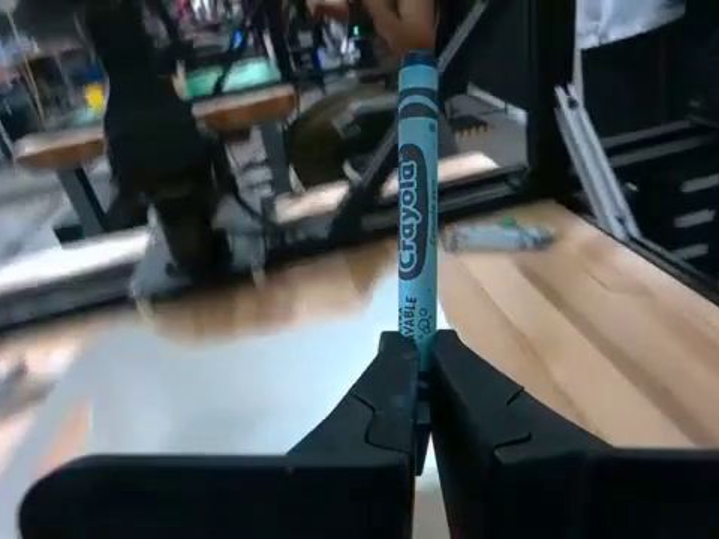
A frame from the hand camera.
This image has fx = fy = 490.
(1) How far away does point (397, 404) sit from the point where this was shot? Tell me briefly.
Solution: Looks like 2.8 inches.
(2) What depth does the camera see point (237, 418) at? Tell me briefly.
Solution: About 12.0 inches.
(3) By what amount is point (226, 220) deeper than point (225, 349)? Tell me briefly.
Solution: Around 7.0 inches, I think.
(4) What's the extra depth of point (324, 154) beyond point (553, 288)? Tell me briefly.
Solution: Around 51.7 inches deeper.
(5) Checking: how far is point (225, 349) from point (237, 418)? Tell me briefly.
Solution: ~1.8 inches
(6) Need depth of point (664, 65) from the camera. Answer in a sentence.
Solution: The depth is 78.3 inches.
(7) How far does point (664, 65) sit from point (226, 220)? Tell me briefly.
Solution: Best guess: 87.8 inches.
